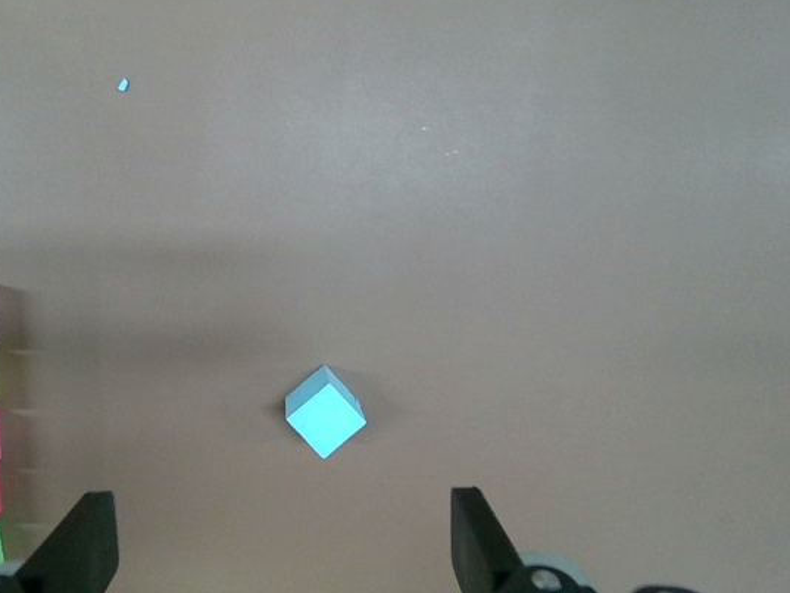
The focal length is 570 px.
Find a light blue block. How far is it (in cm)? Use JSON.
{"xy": [324, 412], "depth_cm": 57.2}
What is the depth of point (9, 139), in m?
0.566
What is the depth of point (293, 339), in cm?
62.0
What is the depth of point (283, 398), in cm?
63.0
